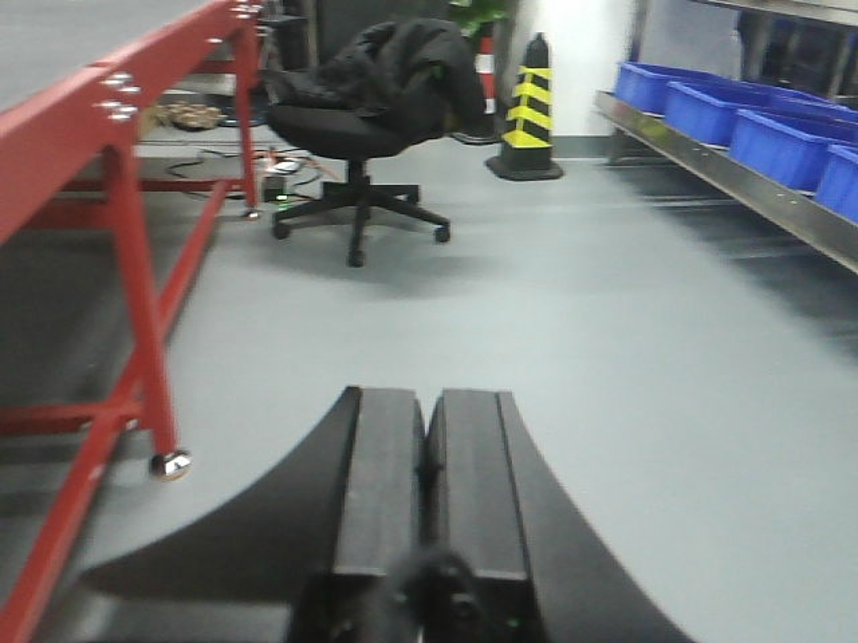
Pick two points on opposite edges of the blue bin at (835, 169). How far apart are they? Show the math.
Real size ≈ 17.8 cm
Edge pixels: (835, 145), (835, 210)
Size in the image = 210 − 145 = 65 px
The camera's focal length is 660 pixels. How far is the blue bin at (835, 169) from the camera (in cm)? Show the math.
Depth = focal length × real size / size in the image = 660 × 17.8 / 65 = 180.7 cm
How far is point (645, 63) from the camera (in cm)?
310.1
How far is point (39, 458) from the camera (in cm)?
133.8
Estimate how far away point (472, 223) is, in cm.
252.7
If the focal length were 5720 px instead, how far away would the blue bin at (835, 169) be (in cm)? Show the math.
Depth = focal length × real size / size in the image = 5720 × 17.8 / 65 = 1566.4 cm
